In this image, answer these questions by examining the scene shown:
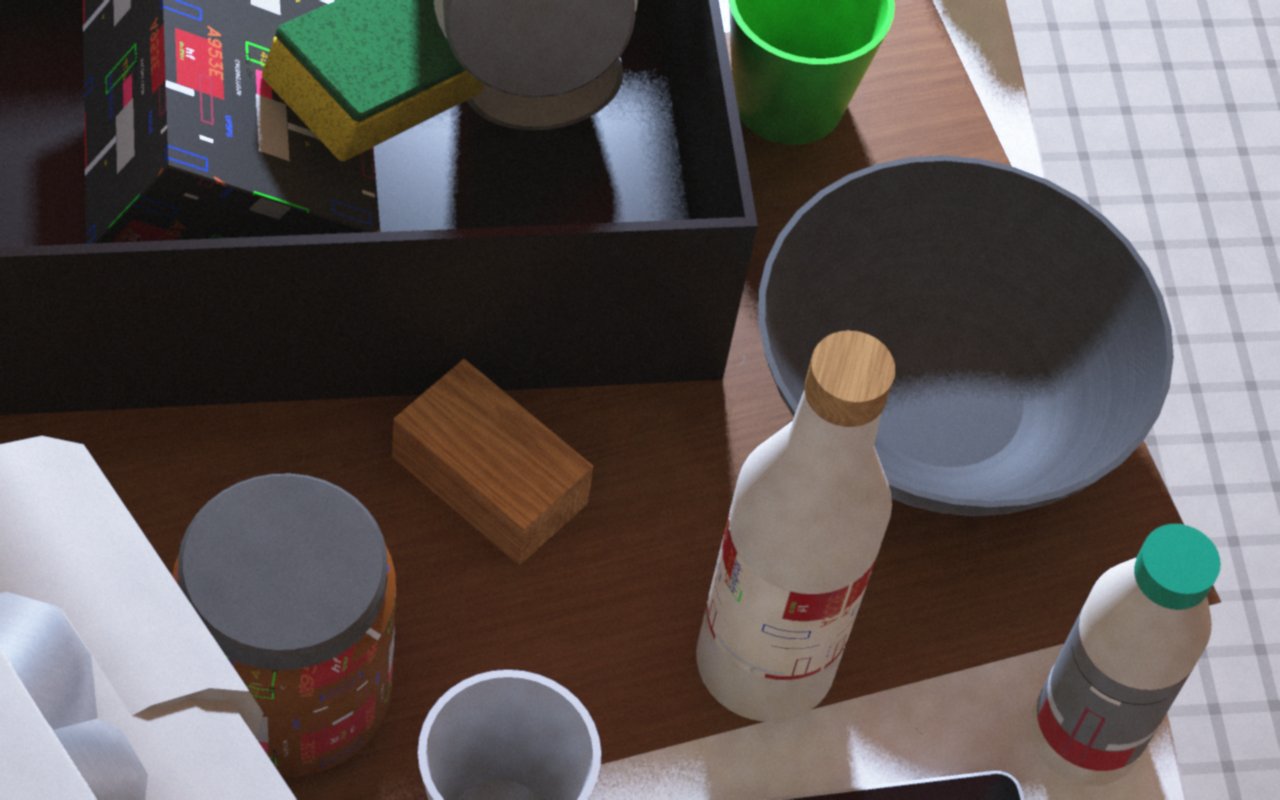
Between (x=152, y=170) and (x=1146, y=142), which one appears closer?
(x=152, y=170)

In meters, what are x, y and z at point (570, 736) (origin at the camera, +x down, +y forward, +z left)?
(0.132, 1.065, 0.027)

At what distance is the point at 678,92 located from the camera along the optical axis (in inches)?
50.64

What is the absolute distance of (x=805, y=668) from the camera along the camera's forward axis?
1102 mm

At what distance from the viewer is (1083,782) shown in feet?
3.74

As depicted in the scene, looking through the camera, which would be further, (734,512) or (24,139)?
(24,139)

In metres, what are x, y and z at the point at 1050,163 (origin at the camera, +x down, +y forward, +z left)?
(-0.183, 2.101, -0.317)

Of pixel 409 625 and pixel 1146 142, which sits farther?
pixel 1146 142

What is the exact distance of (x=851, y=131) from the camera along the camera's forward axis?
51.70 inches

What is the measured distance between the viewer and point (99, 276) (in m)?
1.10

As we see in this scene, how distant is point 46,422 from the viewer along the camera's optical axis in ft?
3.89

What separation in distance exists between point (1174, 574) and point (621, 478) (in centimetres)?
27.6

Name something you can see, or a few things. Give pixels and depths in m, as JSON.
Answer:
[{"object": "cup", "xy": [796, 84], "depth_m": 1.253}, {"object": "bowl", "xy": [976, 327], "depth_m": 1.253}]

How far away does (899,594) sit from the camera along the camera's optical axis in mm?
1181

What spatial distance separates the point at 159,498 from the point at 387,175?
0.650 ft

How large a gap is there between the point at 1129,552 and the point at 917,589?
0.10 meters

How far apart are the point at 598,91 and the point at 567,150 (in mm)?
31

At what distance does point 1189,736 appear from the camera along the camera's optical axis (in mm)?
1850
